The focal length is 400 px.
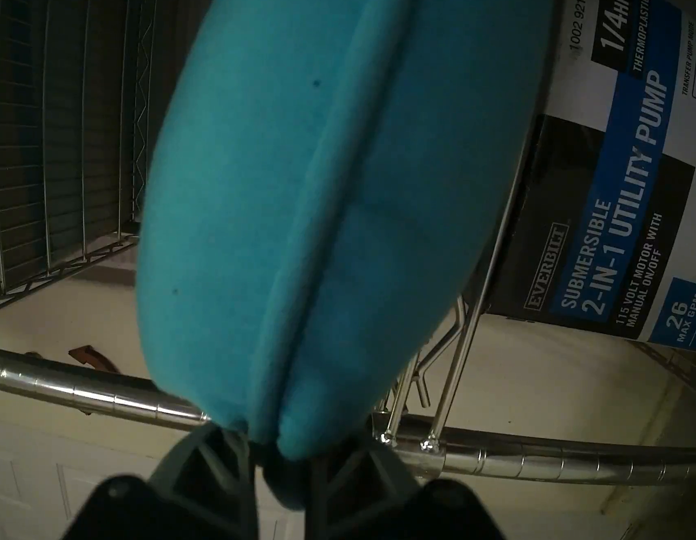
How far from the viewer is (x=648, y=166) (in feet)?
0.71

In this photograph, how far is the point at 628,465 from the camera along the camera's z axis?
223 mm

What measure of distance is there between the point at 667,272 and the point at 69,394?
36.2 centimetres

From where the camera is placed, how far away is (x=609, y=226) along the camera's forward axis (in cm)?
22.5

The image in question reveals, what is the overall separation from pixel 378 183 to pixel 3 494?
1.43 meters

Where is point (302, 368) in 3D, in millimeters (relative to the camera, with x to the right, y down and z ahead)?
(-9, 20, 79)

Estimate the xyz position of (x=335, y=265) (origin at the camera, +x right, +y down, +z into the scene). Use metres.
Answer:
(-0.002, -0.001, 0.076)

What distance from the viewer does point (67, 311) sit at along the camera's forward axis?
27.59 inches

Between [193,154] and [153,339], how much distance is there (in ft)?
0.14

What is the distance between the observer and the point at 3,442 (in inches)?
32.10

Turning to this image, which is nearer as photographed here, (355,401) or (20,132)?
(355,401)

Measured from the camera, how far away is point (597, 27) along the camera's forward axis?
19.5cm

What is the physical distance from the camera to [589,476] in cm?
21.9

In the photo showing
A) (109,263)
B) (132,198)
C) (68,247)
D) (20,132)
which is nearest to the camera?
(20,132)

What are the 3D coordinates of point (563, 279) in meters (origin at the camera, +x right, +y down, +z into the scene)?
(0.124, 0.005, 0.233)

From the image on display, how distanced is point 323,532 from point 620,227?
23.6 cm

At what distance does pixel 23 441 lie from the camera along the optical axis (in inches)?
32.04

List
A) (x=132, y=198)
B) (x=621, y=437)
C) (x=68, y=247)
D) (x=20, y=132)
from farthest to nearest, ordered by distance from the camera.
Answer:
(x=621, y=437) > (x=132, y=198) > (x=68, y=247) > (x=20, y=132)

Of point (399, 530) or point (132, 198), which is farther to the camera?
point (132, 198)

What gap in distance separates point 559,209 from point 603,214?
0.03 m

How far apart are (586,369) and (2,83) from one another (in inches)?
38.67

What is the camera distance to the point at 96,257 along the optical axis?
482 millimetres

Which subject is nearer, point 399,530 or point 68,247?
point 399,530
